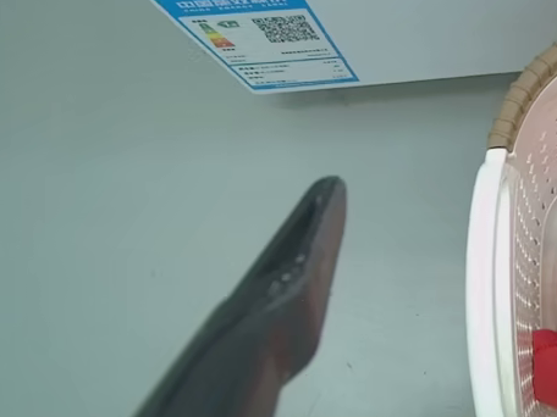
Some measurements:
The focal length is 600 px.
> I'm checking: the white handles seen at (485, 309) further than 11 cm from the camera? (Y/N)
Y.
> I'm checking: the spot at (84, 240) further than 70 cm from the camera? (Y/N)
N.
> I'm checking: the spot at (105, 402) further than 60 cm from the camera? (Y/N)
N.
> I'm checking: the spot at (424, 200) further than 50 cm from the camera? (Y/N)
N.
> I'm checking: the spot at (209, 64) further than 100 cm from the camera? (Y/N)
N.
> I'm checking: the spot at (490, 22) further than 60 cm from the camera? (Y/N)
N.
